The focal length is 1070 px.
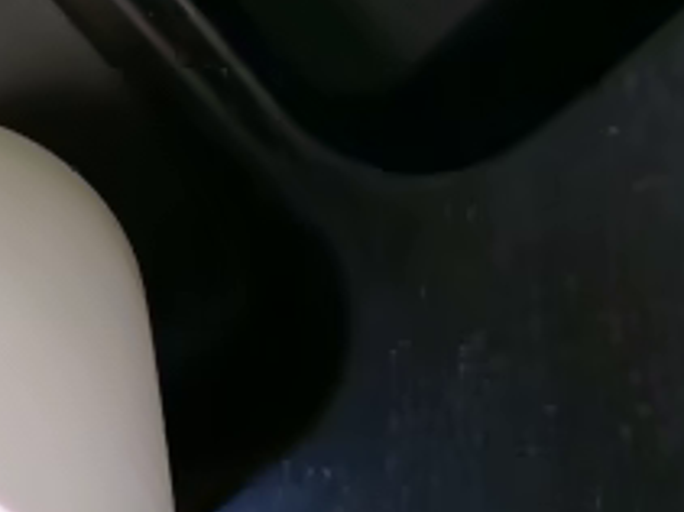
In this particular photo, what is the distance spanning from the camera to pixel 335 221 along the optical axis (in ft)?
0.528

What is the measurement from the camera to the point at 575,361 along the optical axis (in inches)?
6.72

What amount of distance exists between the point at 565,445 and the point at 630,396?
0.041 feet

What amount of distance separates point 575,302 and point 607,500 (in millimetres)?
33

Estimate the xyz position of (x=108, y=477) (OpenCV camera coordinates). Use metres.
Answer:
(-0.017, 0.017, 0.078)

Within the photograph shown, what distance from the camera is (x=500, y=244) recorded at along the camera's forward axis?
166 millimetres

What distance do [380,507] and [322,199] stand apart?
0.050 m

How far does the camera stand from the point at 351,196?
0.161 metres

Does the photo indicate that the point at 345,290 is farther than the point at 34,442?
Yes

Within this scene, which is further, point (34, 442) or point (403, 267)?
point (403, 267)

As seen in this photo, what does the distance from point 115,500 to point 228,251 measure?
0.085 meters

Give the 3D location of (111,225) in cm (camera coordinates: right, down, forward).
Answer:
(-3.2, -0.4, 14.4)

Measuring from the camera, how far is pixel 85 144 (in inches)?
6.04

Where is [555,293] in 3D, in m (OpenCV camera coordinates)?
(0.032, 0.006, 0.168)

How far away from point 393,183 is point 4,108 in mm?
59

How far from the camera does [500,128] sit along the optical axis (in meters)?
0.163

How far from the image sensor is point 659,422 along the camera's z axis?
17.6 centimetres

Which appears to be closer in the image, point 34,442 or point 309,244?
point 34,442

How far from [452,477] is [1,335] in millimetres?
104

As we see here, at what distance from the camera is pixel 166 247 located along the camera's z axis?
0.158 meters

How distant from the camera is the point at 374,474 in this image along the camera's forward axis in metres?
0.169
